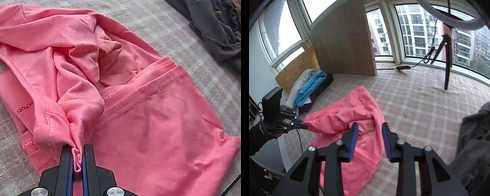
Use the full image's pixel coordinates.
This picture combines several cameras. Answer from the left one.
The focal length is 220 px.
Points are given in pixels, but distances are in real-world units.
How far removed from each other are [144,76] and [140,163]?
10.2cm

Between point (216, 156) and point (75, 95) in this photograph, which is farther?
point (216, 156)

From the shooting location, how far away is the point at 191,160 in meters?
0.23

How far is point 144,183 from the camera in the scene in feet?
0.65

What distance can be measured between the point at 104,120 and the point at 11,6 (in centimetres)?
18.3

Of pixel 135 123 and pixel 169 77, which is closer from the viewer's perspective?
pixel 135 123

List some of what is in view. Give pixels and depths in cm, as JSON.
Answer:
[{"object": "pink garment", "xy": [127, 108], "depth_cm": 22.7}]

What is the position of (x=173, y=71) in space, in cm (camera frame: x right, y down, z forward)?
(7.1, -3.5, 28.2)

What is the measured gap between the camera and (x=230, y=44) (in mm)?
380

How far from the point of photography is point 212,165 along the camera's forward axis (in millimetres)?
225

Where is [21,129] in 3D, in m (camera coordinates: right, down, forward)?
(-0.090, 0.029, 0.181)

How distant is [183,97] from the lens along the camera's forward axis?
0.893ft

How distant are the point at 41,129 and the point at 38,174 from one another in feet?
0.19

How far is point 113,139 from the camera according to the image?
20.7cm

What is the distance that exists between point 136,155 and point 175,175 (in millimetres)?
49

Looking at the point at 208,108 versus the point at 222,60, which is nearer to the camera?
the point at 208,108

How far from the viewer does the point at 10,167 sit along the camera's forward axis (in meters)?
0.16

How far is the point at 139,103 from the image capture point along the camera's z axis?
0.779 feet
